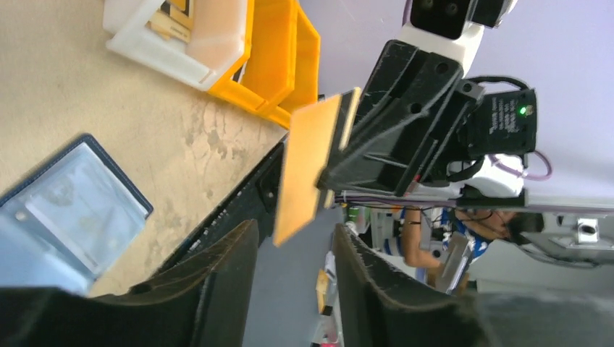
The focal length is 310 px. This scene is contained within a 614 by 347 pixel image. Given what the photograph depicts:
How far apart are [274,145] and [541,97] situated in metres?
0.56

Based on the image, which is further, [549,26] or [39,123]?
[549,26]

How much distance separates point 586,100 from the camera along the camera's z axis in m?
0.61

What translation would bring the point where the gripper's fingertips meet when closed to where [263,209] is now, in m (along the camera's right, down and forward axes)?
(-0.077, 0.034, 0.406)

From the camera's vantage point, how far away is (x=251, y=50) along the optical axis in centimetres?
48.1

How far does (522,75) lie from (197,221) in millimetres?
675

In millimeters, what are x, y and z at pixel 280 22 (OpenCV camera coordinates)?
(-47, -232, 467)

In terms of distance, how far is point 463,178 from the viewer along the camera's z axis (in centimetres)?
35.4

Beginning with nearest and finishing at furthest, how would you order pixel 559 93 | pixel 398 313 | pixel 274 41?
pixel 398 313, pixel 274 41, pixel 559 93

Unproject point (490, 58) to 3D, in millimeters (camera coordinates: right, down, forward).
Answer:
(367, -242, 634)

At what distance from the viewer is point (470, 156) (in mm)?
295

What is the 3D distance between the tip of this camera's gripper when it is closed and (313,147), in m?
0.04

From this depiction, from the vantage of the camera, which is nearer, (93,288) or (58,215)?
(58,215)

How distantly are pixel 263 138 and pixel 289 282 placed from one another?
0.31 metres

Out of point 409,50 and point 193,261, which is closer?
point 193,261

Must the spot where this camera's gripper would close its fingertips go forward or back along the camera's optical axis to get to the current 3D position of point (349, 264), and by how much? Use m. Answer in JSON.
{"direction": "back", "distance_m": 0.048}

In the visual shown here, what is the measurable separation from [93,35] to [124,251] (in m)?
0.20

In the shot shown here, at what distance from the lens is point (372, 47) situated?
0.71m

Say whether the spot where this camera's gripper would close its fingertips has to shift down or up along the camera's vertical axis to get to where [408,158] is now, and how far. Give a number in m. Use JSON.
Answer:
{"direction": "up", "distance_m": 0.037}

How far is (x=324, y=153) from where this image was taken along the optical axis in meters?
0.17

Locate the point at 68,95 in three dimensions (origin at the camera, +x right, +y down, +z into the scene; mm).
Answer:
(-202, -67, 255)

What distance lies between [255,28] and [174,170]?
262 mm

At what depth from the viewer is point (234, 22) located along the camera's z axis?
34.9 centimetres

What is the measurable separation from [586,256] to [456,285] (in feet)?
0.92

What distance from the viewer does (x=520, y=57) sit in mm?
614

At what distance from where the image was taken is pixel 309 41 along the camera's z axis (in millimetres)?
575

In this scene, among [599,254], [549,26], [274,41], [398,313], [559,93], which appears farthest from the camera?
[599,254]
